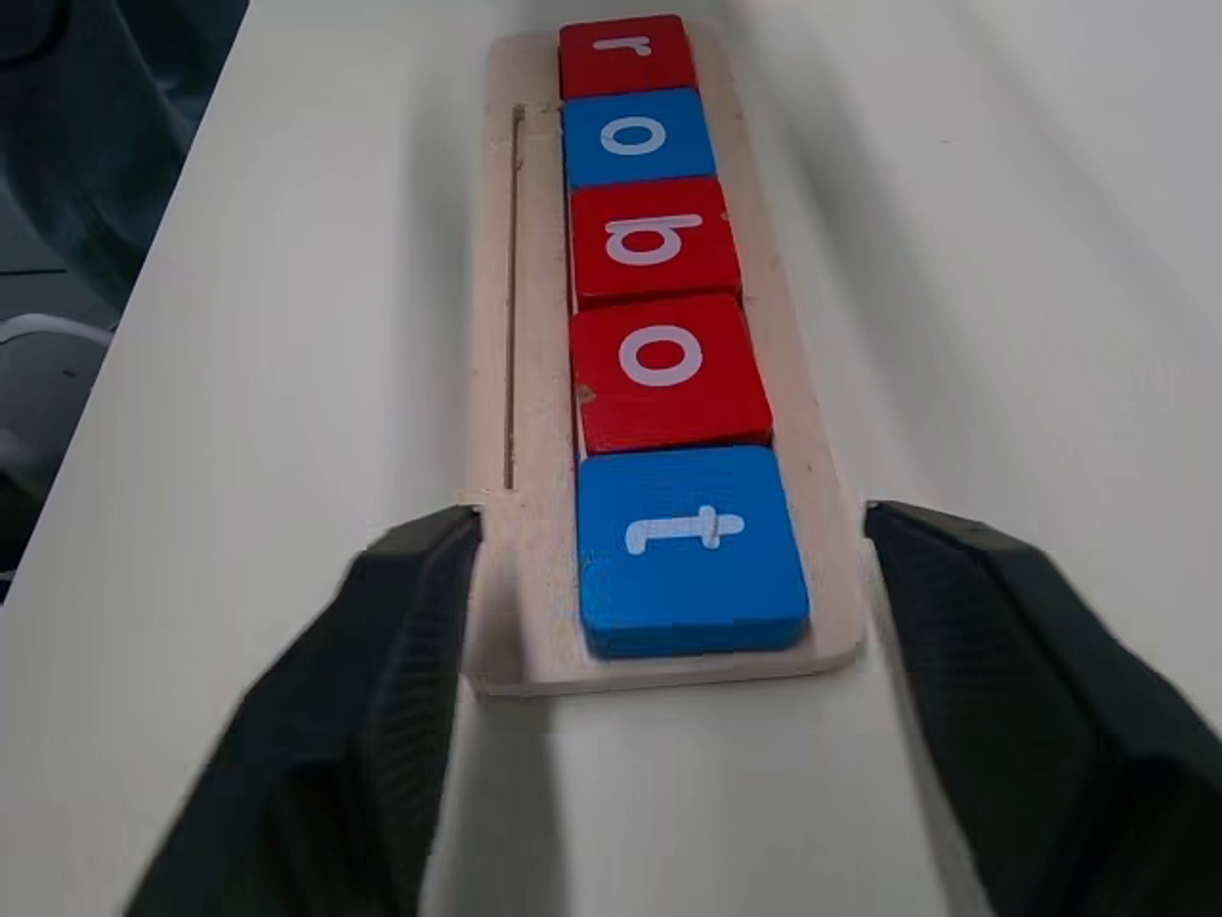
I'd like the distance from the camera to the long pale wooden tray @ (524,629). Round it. 11cm from the camera.
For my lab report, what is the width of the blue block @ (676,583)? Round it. Somewhere near 3cm.
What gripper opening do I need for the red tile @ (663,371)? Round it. 3cm, roughly.
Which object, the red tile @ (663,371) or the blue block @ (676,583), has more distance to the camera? The red tile is more distant.
